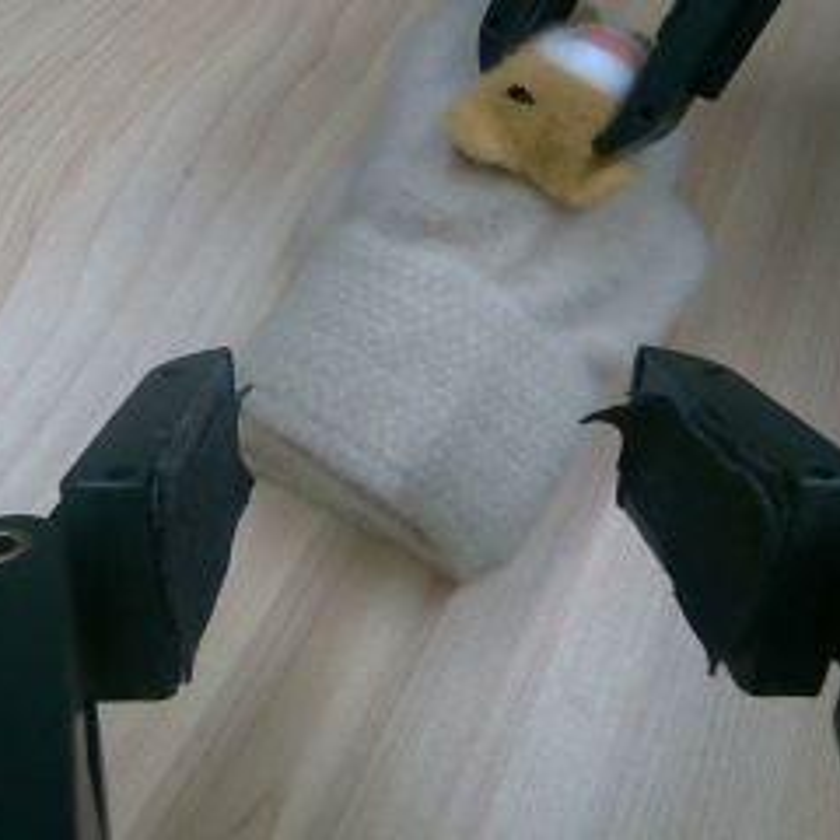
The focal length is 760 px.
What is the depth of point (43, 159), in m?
0.221
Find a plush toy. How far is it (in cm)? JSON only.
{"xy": [526, 117], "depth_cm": 14.9}
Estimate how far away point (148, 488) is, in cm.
7.4
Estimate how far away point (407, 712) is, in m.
0.165
